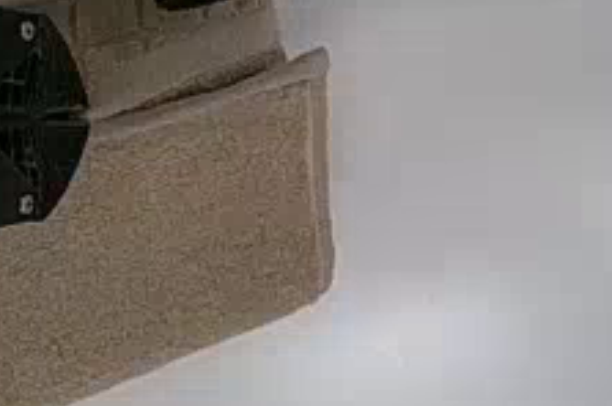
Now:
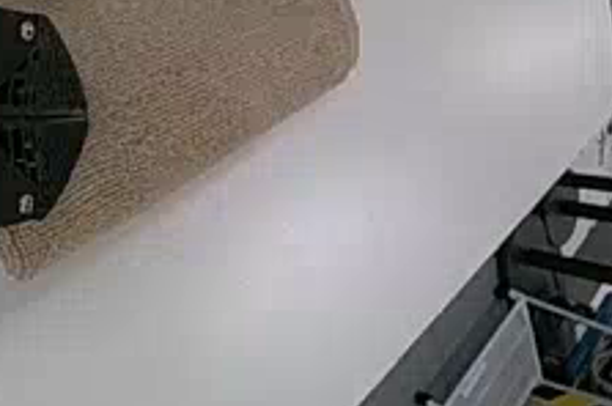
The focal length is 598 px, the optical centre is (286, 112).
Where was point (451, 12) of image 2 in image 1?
[495, 243]
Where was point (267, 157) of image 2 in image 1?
[232, 349]
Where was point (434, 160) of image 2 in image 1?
[432, 389]
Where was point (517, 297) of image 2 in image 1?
out of view
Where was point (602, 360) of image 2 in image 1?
out of view
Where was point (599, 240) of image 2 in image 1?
out of view
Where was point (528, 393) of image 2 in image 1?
out of view
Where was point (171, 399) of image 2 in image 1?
out of view
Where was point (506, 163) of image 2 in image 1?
out of view
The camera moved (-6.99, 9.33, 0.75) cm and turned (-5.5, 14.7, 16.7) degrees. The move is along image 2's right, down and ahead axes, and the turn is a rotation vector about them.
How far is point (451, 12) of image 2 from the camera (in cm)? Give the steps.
Match in image 1: (495, 243)
Lens distortion: small
Without the rotation = (495, 243) rotated by (5.5, -14.7, -16.7) degrees = (352, 139)
Parallax in y = 139 - 12 = 127 px
Pixels from centre = 139 - 112 = 27 px
Depth = (focal length * move down - pixels from centre * move ahead) / parallax = (598 * 9.33 - 27 * 0.75) / 127 = (5579.34 - 20.25) / 127 = 5559.09 / 127 = 43.8 cm
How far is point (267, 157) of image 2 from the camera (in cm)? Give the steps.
Match in image 1: (232, 349)
Lens distortion: small
Without the rotation = (232, 349) rotated by (5.5, -14.7, -16.7) degrees = (142, 322)
Parallax in y = 322 - 157 = 165 px
Pixels from centre = 322 - 112 = 210 px
Depth = (focal length * move down - pixels from centre * move ahead) / parallax = (598 * 9.33 - 210 * 0.75) / 165 = (5579.34 - 157.5) / 165 = 5421.84 / 165 = 32.9 cm
